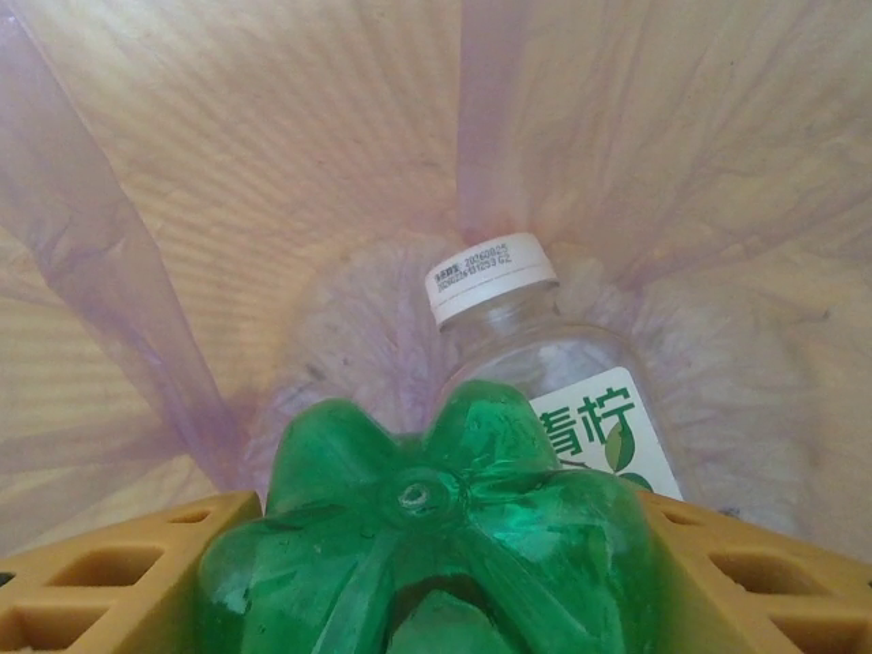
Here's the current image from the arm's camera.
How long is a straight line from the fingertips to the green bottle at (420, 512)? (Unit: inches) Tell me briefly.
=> roughly 1.1 in
